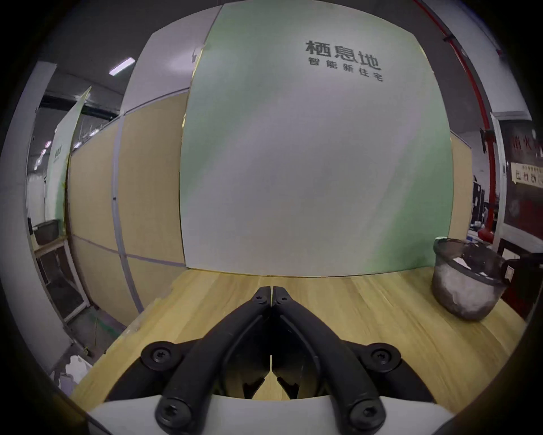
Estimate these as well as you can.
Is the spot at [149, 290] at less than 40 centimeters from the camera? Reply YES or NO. NO.
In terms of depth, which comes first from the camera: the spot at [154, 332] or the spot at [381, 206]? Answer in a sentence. Of the spot at [154, 332] and the spot at [381, 206], the lower depth value goes to the spot at [154, 332].
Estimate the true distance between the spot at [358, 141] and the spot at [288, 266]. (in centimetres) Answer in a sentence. The Euclidean distance from the spot at [358, 141] to the spot at [288, 266] measures 46.0 centimeters.
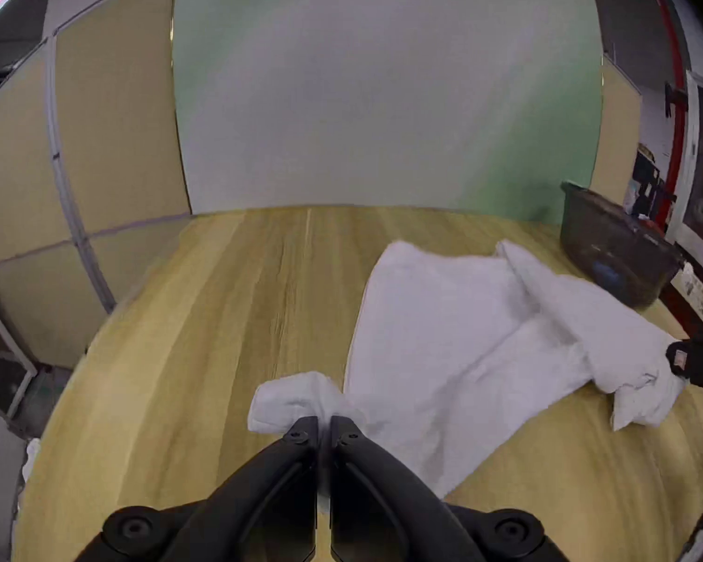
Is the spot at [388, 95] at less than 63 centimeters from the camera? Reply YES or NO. YES.
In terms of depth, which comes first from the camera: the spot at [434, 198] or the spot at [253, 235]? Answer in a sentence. Of the spot at [434, 198] and the spot at [253, 235], the lower depth value goes to the spot at [253, 235].
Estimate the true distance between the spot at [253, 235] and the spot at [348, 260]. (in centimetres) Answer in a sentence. The Euclidean distance from the spot at [253, 235] to the spot at [348, 260] measures 18.2 centimeters.
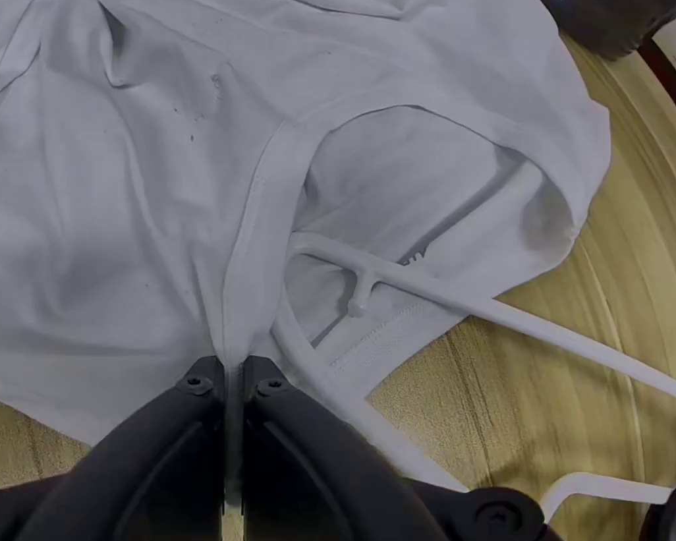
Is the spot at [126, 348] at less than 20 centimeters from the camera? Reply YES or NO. YES.
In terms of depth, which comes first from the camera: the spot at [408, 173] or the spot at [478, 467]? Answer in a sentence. Of the spot at [408, 173] and the spot at [478, 467], the lower depth value goes to the spot at [478, 467].
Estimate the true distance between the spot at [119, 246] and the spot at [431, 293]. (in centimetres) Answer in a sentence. The Euclidean distance from the spot at [119, 246] to the spot at [431, 293] measures 12.2 centimeters.
